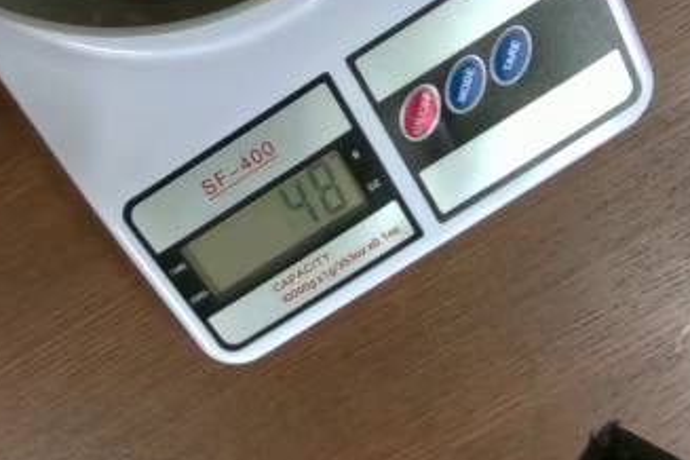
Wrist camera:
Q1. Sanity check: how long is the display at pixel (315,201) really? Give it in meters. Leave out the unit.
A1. 0.052

